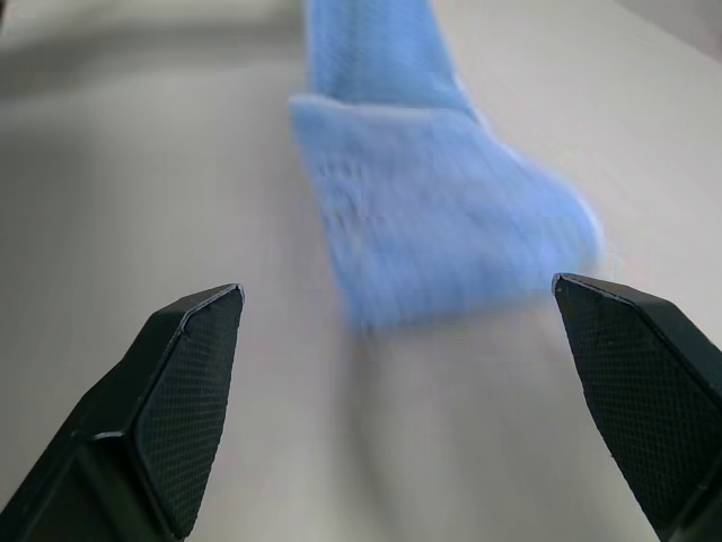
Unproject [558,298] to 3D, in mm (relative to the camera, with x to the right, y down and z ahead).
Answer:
(47, 6, 101)

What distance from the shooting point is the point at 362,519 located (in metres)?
0.126

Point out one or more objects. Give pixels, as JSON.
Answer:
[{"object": "towel", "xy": [433, 226]}]

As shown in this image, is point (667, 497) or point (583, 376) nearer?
point (667, 497)

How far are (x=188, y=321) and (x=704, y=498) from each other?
3.14 inches

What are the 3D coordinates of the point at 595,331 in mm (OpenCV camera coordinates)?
(46, 12, 85)

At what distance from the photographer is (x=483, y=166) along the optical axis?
0.200 meters

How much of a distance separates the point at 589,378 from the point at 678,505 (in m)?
0.027

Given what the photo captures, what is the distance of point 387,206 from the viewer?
0.580 ft

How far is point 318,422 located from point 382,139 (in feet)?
0.423

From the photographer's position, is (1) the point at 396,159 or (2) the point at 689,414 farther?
(1) the point at 396,159

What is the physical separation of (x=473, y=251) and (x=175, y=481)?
12.4cm

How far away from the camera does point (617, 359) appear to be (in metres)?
0.077

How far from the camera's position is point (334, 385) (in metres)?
0.151

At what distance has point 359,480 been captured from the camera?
0.134 metres

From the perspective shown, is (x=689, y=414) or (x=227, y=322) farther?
(x=227, y=322)

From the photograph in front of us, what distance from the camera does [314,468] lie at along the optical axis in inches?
5.23

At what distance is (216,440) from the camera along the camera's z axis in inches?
3.28
